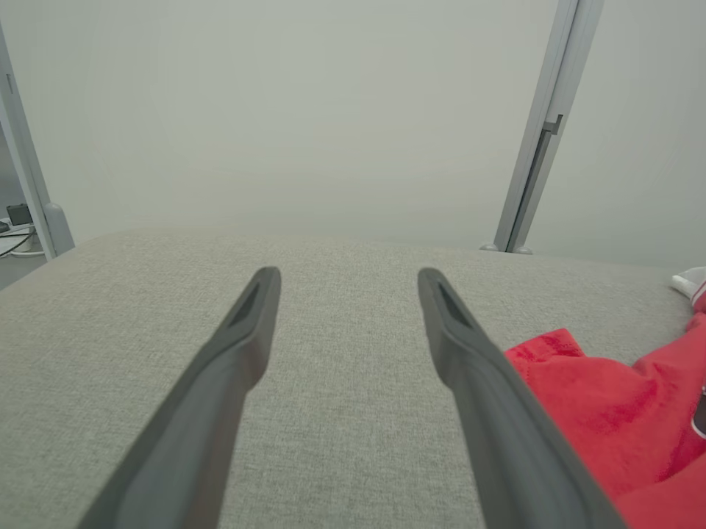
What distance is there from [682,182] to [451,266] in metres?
0.578

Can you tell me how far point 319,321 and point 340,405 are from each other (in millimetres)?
82

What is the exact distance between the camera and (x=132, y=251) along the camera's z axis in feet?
1.322

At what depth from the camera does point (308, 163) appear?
0.691m

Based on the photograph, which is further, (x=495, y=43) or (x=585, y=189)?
(x=585, y=189)

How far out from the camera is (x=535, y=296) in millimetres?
341

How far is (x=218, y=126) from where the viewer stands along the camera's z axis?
0.675 m

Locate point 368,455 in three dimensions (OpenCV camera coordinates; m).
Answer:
(0.008, 0.106, 0.200)

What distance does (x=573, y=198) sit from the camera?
673mm

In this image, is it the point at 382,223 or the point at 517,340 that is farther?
the point at 382,223

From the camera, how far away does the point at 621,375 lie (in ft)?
0.725

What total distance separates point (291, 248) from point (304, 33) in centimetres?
40.3

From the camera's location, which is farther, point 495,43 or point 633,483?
point 495,43

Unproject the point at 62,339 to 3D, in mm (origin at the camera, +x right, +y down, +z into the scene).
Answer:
(-218, 56, 268)

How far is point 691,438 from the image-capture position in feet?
0.639

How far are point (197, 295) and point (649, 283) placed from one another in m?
0.474

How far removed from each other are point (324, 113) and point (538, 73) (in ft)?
1.208

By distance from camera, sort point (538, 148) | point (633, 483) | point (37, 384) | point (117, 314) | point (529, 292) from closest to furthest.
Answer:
point (633, 483)
point (37, 384)
point (117, 314)
point (529, 292)
point (538, 148)

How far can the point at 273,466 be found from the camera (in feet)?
0.638

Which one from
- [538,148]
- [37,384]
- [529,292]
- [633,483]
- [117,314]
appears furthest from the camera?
[538,148]

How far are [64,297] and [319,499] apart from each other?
0.291m

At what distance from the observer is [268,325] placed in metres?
0.090

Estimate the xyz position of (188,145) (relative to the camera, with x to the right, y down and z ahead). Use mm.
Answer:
(-323, -234, 699)
